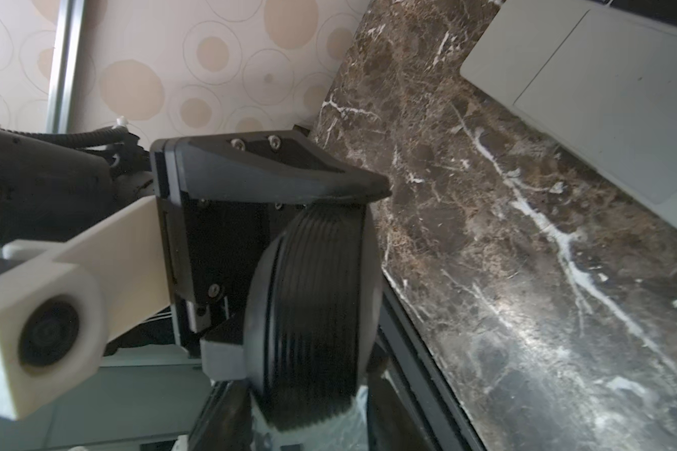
- Fingertips: closer than 16cm to the silver-grey laptop? True or false?
- false
